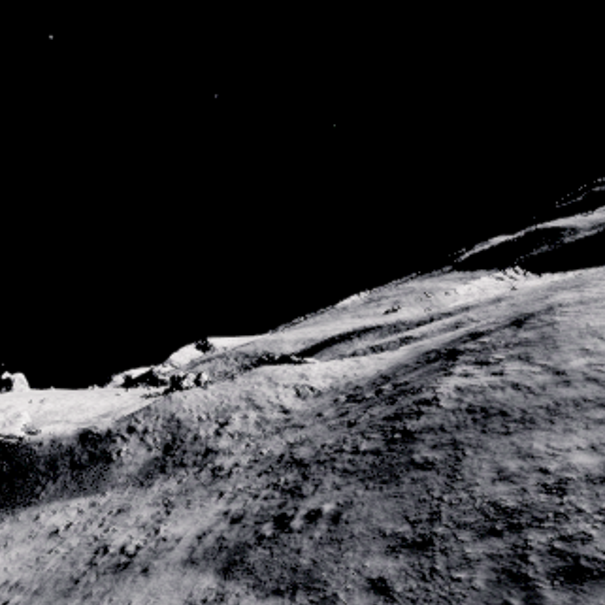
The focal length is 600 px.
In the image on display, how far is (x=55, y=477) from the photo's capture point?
32.5 m

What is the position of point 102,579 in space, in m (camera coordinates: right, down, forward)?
(-4.78, 6.96, 17.03)

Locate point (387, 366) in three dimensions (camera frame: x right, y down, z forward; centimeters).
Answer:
(486, 355, 3316)

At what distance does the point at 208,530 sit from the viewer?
1689 cm

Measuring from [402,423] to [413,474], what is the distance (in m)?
4.18

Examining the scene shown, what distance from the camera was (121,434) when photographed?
113ft

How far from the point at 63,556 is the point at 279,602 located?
1288cm

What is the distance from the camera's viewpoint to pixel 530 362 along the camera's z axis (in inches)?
706

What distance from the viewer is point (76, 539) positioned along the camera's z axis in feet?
75.4

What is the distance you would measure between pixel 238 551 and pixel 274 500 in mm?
2684

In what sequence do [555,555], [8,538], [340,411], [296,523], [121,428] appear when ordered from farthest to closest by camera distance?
[121,428]
[8,538]
[340,411]
[296,523]
[555,555]

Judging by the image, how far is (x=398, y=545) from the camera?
1067cm

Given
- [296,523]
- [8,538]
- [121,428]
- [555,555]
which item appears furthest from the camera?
[121,428]

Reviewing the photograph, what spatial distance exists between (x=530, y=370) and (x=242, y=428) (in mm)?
16410

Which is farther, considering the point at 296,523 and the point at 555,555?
the point at 296,523

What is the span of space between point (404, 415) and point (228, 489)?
638cm

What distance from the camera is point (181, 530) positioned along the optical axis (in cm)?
1822

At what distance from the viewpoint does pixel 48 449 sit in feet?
118

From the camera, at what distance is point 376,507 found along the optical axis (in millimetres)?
12644

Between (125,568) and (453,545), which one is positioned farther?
(125,568)

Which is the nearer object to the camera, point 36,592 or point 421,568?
point 421,568

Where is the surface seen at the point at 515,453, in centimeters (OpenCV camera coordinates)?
(448, 318, 1219)

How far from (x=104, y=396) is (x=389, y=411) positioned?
2561 inches
